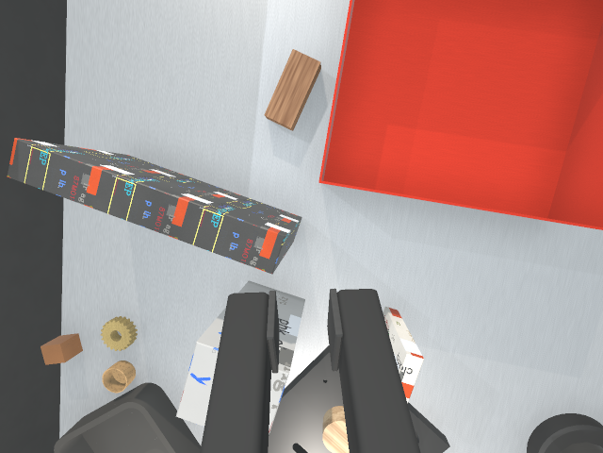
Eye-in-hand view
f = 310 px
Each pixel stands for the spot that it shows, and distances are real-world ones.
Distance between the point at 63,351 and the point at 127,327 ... 0.077 metres
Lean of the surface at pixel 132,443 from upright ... 90 degrees
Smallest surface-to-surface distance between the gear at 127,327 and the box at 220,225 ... 0.157 metres
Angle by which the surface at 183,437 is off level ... 90 degrees
